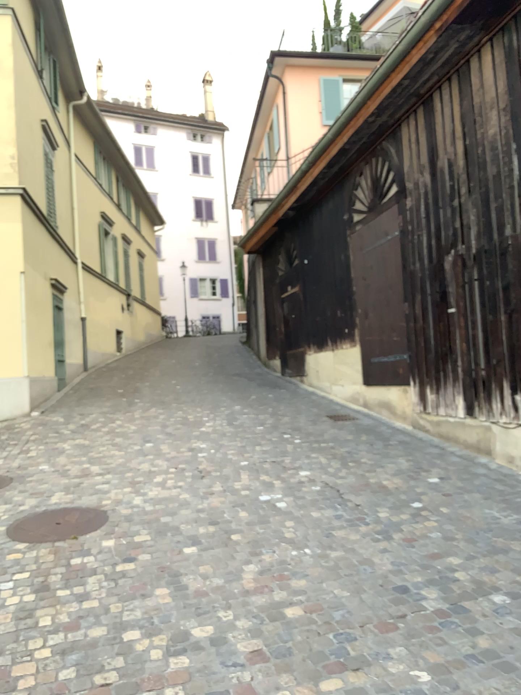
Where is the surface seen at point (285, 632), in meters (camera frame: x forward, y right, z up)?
(2.83, 0.11, -1.39)

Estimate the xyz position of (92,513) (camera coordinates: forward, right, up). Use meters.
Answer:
(4.66, -1.35, -1.34)

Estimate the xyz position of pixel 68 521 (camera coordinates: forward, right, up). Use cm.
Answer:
(449, -149, -135)

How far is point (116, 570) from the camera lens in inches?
141

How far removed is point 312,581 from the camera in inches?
132

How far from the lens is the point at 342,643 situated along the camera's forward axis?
2717mm

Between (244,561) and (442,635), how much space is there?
1.32 m

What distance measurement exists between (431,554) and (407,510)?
823 mm

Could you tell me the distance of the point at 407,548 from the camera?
12.4 feet

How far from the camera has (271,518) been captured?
441 cm

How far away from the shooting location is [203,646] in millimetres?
2748

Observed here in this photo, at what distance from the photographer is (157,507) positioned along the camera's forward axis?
4.77 meters

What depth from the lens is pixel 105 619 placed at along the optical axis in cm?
302

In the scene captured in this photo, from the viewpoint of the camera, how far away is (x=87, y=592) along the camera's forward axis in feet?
10.9
